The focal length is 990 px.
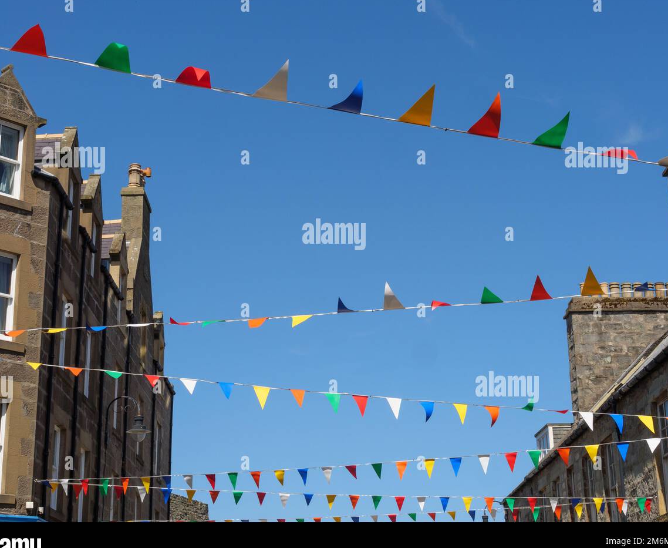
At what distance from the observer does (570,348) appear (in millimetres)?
27355

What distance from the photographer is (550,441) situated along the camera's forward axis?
3260 cm

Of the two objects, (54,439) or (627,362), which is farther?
(627,362)

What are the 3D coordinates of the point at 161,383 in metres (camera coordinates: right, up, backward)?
(-5.20, -3.29, -29.79)

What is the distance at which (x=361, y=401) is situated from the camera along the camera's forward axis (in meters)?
14.0

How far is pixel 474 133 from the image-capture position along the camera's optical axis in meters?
9.30

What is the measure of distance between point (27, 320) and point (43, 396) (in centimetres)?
143

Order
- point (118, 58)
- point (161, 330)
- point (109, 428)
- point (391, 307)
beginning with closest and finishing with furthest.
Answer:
point (118, 58), point (391, 307), point (109, 428), point (161, 330)

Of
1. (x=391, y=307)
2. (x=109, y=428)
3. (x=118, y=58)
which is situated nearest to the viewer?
(x=118, y=58)

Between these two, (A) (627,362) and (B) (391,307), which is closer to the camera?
(B) (391,307)

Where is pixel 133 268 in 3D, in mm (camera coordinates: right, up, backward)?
(-5530, 146, -27203)

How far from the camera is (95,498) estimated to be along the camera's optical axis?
21.6 m

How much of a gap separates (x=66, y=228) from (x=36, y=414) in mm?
4019

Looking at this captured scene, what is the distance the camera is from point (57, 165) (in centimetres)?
1951

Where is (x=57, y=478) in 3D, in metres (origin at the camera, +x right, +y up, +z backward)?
(-5.24, -3.87, -18.73)

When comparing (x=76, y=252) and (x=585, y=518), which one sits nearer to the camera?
(x=76, y=252)

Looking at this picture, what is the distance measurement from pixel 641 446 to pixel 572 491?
6.90 m

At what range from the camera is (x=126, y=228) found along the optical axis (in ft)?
93.4

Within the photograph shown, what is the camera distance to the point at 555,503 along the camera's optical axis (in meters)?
26.3

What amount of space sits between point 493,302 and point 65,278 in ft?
34.4

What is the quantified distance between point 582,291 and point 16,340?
33.1 ft

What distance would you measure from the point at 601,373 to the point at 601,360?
1.14 ft

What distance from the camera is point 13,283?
56.9 feet
